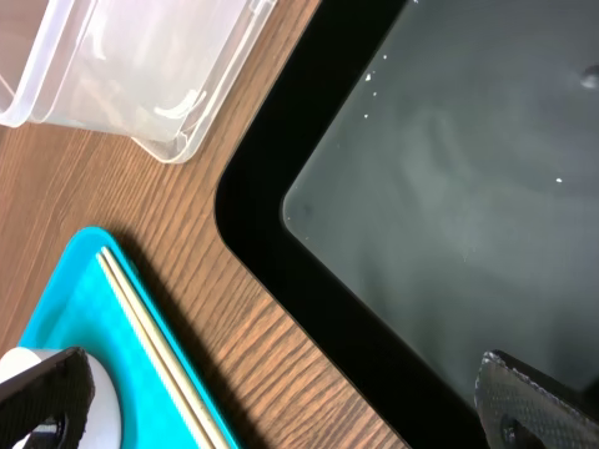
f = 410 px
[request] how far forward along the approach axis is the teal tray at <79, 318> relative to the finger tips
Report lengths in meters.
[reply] 0.196m
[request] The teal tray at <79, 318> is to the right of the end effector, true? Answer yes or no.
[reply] no
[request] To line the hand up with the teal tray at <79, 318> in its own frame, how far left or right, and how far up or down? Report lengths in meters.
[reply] 0.168m to the left, 0.138m down
